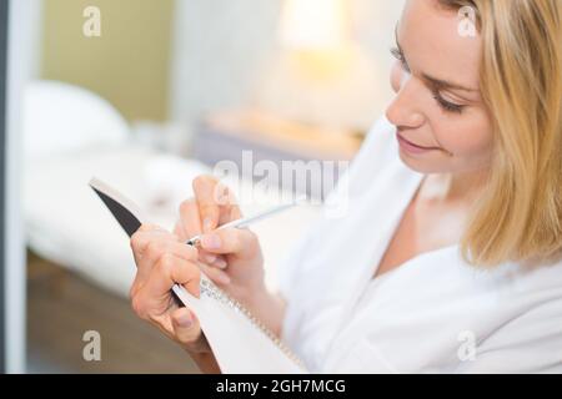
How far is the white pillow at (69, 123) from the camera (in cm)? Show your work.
Endpoints: (22, 128), (129, 128)
Real span: about 22.8 cm
Span in pixels = 129 - 22 = 107 px
Focal length: about 710 px
Distance from the camera = focal length * real span / span in pixels = 710 * 22.8 / 107 = 151.3 cm
